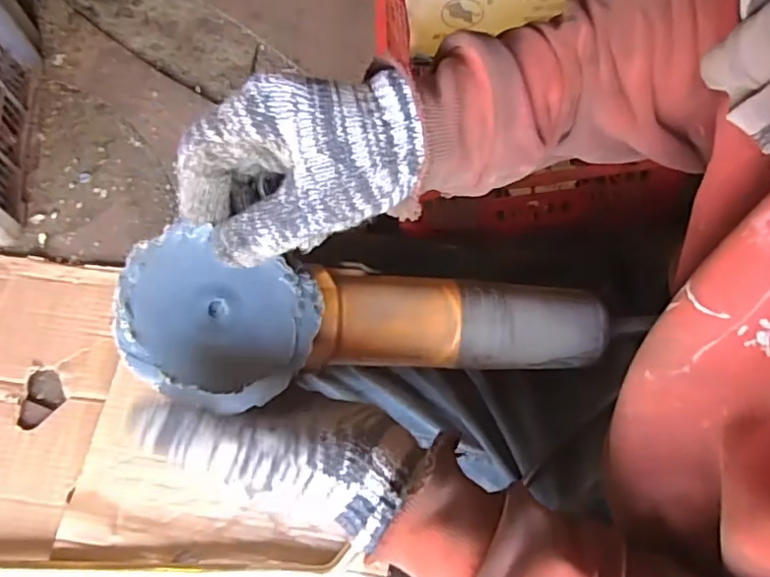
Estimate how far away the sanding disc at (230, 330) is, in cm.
32.1
